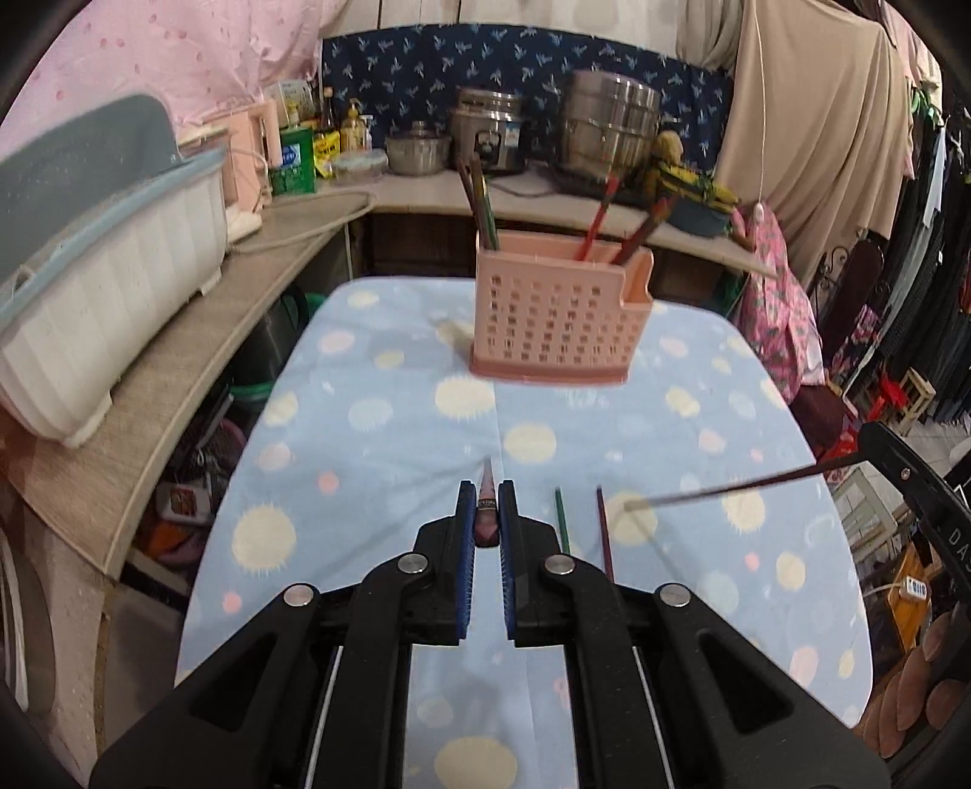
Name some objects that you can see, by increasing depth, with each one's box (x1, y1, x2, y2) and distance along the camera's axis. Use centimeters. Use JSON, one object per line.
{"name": "pink plastic basket", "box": [470, 232, 653, 385], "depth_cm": 35.2}
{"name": "green box", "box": [270, 128, 316, 195], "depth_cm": 67.2}
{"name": "silver rice cooker", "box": [451, 87, 525, 173], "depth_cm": 81.9}
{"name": "small metal pot", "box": [385, 121, 452, 177], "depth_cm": 83.8}

